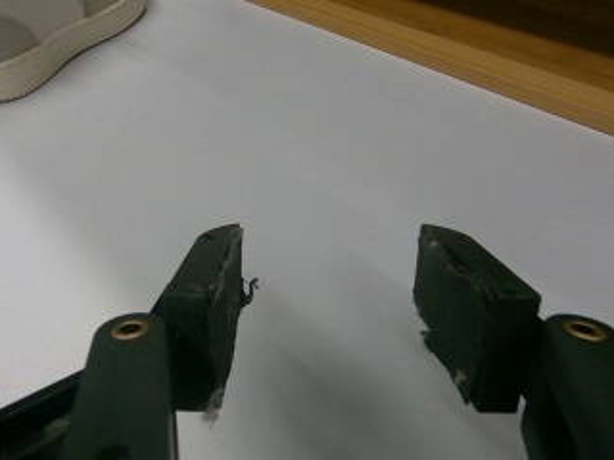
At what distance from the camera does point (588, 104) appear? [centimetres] Its depth is about 21 centimetres.
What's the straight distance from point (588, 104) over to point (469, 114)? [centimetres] Roughly 5 centimetres in a straight line.
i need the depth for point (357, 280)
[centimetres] It's roughly 16 centimetres from the lens.
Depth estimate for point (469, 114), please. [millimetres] Roughly 223 millimetres.
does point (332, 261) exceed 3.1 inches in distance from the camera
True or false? True.
